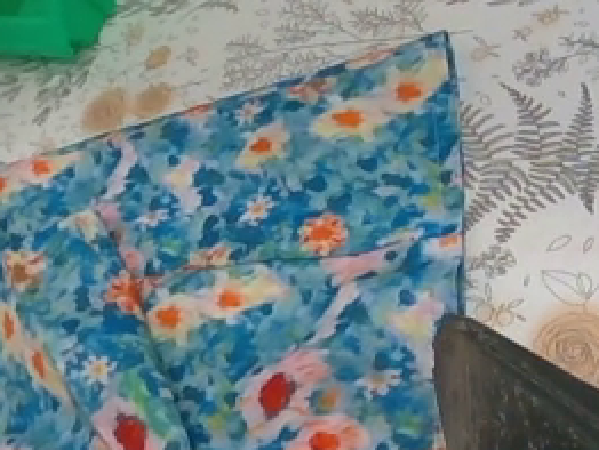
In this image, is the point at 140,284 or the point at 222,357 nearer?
the point at 222,357

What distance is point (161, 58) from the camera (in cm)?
64.0

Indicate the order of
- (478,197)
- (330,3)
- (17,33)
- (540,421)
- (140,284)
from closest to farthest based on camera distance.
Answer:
(540,421), (478,197), (140,284), (330,3), (17,33)

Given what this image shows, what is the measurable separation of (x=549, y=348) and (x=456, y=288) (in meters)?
0.050

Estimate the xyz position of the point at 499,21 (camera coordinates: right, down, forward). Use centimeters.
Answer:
(11.4, -11.8, 53.6)

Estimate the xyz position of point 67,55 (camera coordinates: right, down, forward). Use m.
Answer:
(-0.172, -0.126, 0.652)

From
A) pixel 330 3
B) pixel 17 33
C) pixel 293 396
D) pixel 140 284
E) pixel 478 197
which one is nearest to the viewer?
pixel 293 396

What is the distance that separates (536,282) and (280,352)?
0.132 m

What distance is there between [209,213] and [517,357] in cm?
42.6

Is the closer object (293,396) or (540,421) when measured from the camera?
(540,421)

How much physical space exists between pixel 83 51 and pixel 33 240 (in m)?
0.202

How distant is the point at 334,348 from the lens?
1.489 ft

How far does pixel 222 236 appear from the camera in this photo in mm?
526

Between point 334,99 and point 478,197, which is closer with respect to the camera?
point 478,197

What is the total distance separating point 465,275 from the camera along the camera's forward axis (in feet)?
1.519

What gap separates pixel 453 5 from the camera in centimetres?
55.5

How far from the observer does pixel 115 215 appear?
56.5 centimetres

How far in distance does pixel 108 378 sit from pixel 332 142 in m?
0.186

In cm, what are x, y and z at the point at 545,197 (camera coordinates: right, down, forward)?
(12.3, -1.4, 47.2)

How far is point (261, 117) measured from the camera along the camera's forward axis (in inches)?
21.92

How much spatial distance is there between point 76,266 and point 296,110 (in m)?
0.163

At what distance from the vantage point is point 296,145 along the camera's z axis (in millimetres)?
538

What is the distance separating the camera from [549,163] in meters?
0.480
